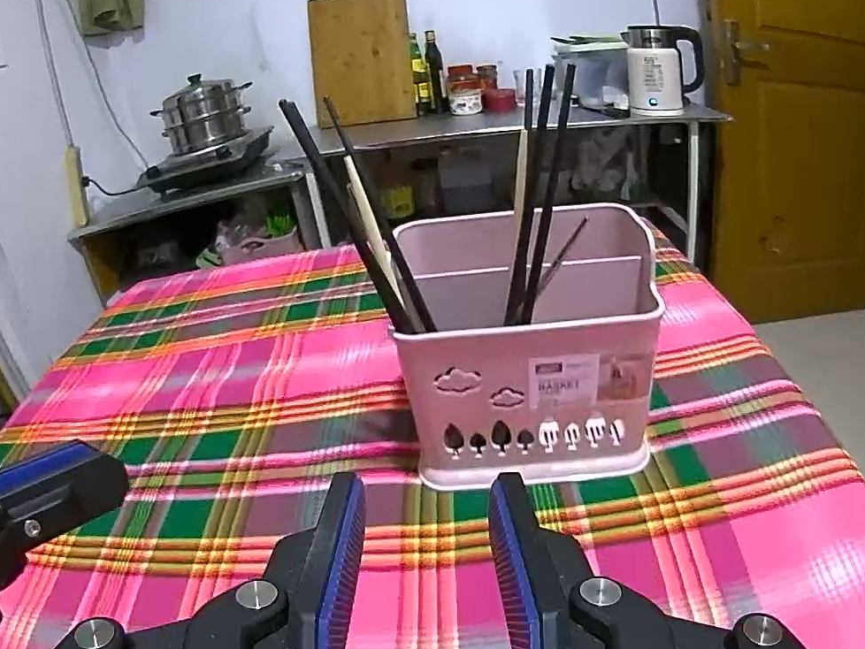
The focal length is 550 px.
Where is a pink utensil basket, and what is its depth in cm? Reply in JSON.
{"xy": [550, 401], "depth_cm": 29.8}
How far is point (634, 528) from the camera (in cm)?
28.2
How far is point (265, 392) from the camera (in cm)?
45.2
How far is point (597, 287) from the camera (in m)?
0.307
